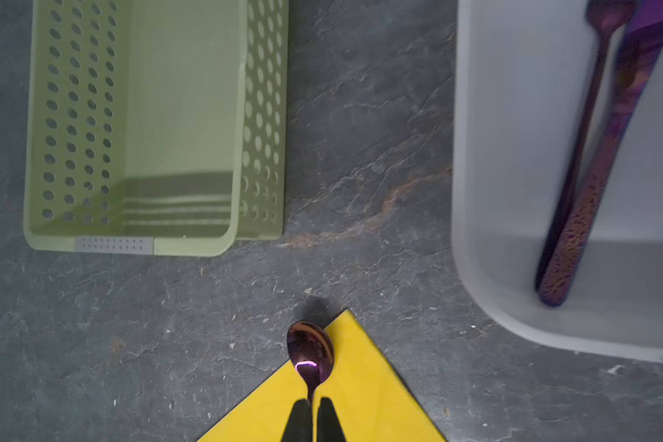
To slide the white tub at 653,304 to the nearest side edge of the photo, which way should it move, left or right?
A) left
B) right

B

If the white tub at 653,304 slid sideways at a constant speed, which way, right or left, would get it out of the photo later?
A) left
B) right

A

